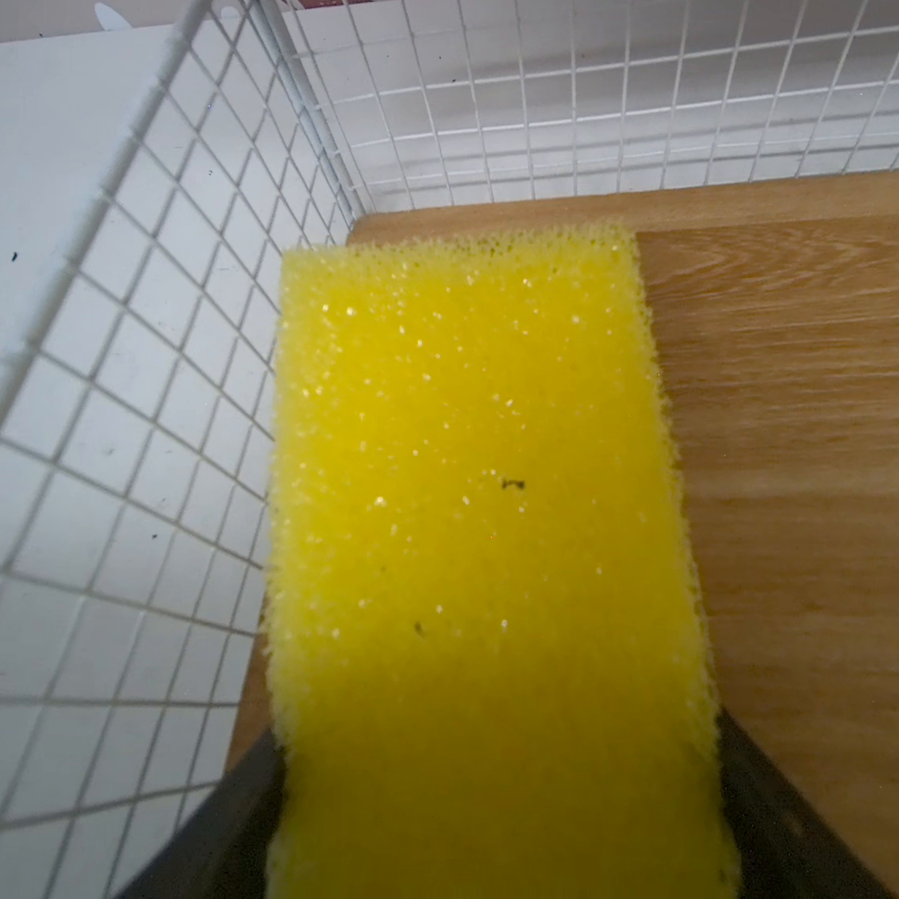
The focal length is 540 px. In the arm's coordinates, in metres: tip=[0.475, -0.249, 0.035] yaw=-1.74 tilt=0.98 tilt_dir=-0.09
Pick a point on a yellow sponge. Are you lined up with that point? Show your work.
Yellow sponge: at (482, 483)
Where the gripper would land, going straight down: (493, 720)
Offset right in the picture ~ 0.002 m
Offset up in the picture ~ 0.031 m
Picture right, in the arm's axes = (cos(yaw), sin(yaw)) = (cos(-1.74), sin(-1.74)) = (-0.168, -0.986)
Picture up, in the arm's axes = (-sin(yaw), cos(yaw)) = (0.986, -0.168)
Move = offset right * picture right + offset up * picture up = 0.002 * (-0.168, -0.986) + 0.031 * (0.986, -0.168) = (0.030, -0.007) m
Goal = tip + move = (0.475, -0.249) + (0.030, -0.007) = (0.505, -0.256) m
Distance to move = sqrt(0.030**2 + (-0.007)**2) = 0.031 m
Lined up (within 0.02 m)? 0.031 >= 0.02, so no
